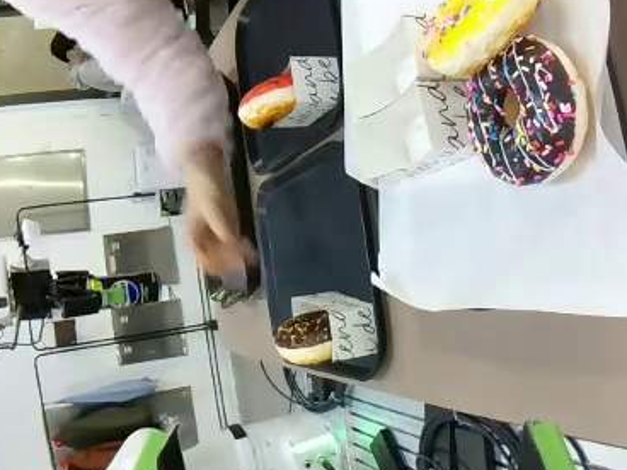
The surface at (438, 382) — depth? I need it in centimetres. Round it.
~52 cm.
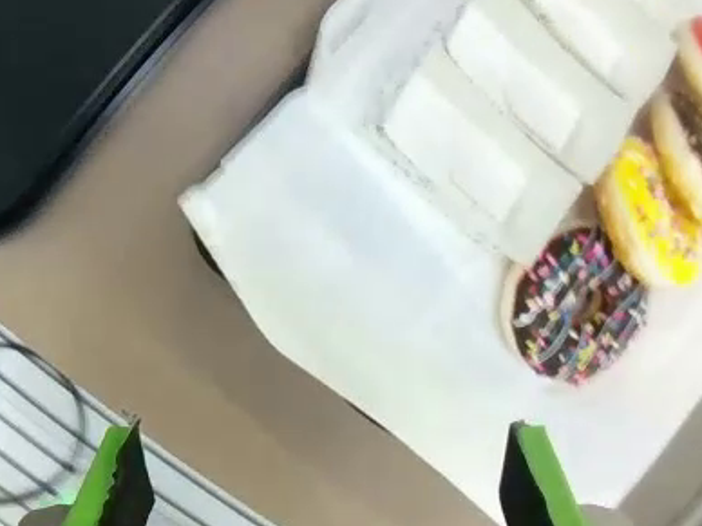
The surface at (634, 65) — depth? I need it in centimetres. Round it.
~29 cm.
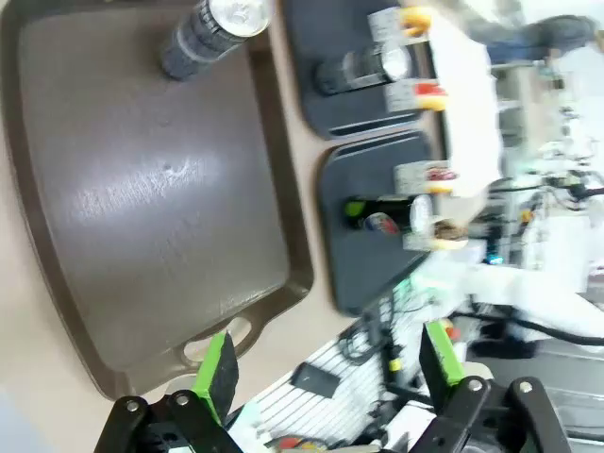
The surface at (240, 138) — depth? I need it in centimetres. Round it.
~36 cm.
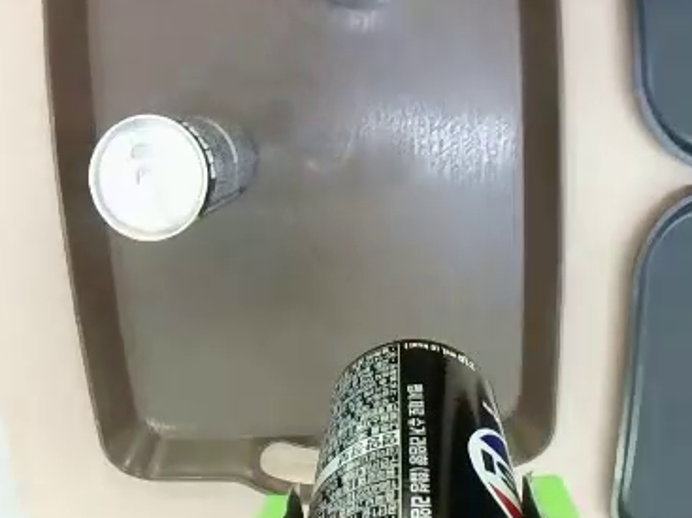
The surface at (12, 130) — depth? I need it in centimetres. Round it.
~39 cm.
